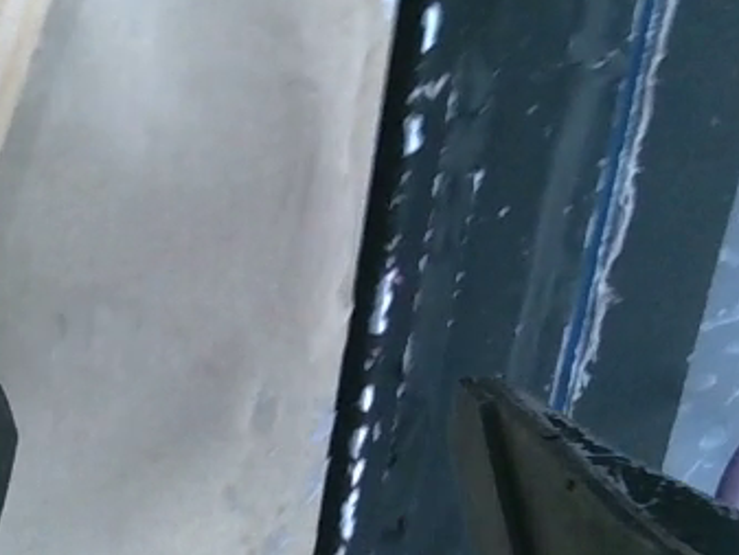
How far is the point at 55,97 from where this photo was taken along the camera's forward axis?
0.457 feet

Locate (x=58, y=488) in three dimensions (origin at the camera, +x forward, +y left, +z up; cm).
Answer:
(16.6, 5.6, -3.8)

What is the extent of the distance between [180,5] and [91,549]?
4.00 inches

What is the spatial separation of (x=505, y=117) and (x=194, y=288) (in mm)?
77

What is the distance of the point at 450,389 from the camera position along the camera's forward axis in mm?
219

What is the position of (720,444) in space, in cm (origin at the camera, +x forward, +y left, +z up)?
(29.5, -10.4, -5.0)

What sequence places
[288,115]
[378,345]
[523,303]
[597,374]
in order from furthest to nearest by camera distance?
1. [597,374]
2. [523,303]
3. [378,345]
4. [288,115]

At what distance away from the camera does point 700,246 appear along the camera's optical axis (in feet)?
0.835

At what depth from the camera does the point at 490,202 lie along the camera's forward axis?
0.677 feet

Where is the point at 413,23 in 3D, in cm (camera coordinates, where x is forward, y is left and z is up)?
(18.0, -0.8, 4.9)

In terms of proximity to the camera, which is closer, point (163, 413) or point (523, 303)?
point (163, 413)

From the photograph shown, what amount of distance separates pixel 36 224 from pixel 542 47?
4.44 inches

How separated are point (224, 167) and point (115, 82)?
0.088 feet

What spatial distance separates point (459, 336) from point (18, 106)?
11.4 centimetres

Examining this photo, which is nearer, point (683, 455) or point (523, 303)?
point (523, 303)

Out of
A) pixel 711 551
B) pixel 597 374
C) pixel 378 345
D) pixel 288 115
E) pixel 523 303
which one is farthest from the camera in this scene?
pixel 597 374

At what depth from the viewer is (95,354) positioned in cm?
16.1

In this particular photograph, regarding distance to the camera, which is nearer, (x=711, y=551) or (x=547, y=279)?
(x=711, y=551)

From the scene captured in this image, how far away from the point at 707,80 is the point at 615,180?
0.036m

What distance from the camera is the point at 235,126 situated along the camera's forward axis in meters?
0.164

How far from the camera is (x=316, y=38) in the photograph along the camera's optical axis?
16.8 centimetres

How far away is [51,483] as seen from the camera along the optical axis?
16.5cm

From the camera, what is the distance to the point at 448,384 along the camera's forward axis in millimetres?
218
